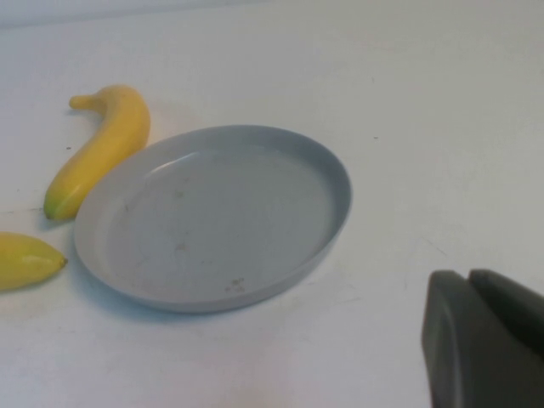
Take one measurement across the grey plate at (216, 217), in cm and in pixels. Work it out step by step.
True size ~ 18.7 cm
Edge pixels: (77, 247), (350, 192)
Apparent size = sqrt((350 - 77)**2 + (247 - 192)**2) = 278 px
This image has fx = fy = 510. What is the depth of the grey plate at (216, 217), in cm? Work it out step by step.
Depth = focal length * true size / apparent size = 510 * 18.7 / 278 = 34.3 cm
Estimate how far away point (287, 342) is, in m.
0.279
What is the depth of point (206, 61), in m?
0.582
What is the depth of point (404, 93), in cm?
47.4
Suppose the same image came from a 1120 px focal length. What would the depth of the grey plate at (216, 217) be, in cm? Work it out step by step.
Depth = focal length * true size / apparent size = 1120 * 18.7 / 278 = 75.3 cm
